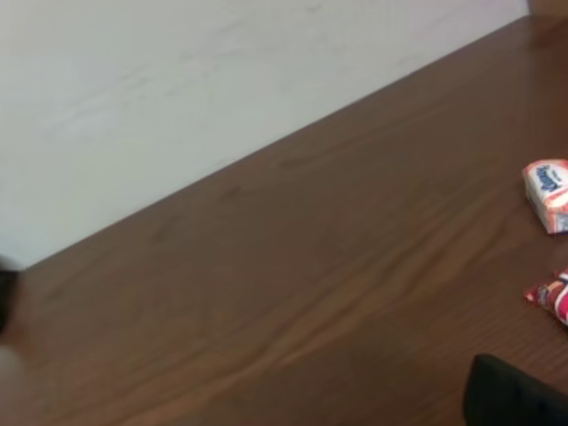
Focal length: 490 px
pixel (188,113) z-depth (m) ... 0.58
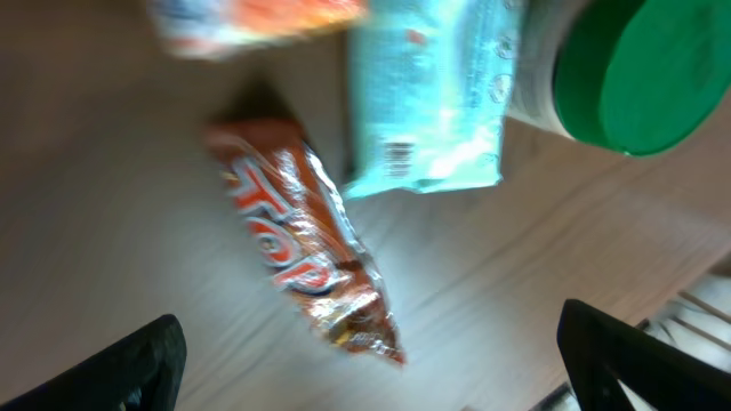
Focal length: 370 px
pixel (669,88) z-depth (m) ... 0.14
